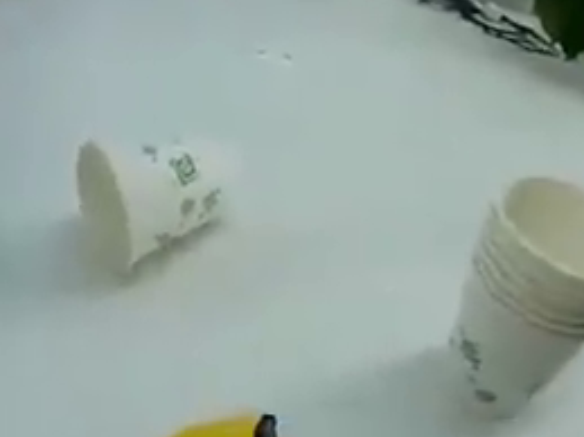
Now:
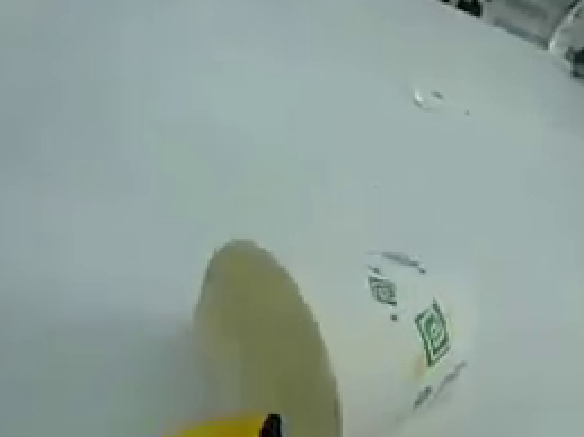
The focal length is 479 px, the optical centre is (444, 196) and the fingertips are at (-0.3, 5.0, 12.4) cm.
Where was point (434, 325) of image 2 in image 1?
[182, 164]
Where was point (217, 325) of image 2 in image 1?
[93, 205]
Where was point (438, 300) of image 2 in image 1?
[191, 153]
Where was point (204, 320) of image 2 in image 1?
[84, 204]
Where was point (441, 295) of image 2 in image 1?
[206, 156]
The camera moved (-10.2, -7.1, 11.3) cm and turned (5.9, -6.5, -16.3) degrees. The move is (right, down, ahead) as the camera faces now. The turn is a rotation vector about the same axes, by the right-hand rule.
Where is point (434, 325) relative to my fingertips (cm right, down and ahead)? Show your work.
In image 1: (182, 164)
Lens distortion: too large to triangulate
Depth ≈ 15.0 cm
Right of the camera ≈ -0.3 cm
Down from the camera ≈ 4.2 cm
Offset = (right, down, depth) - fingertips = (-0.3, 4.2, 15.0) - (-0.3, 5.0, 12.4) = (0.0, -0.8, 2.6) cm
Between the fingers? no
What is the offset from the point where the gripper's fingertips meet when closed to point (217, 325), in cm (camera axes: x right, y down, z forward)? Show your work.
In image 1: (93, 205)
Lens distortion: too large to triangulate
Depth ≈ 14.7 cm
Right of the camera ≈ -7.8 cm
Down from the camera ≈ 4.4 cm
Offset = (right, down, depth) - fingertips = (-7.8, 4.4, 14.7) - (-0.3, 5.0, 12.4) = (-7.5, -0.6, 2.3) cm
Between the fingers? no
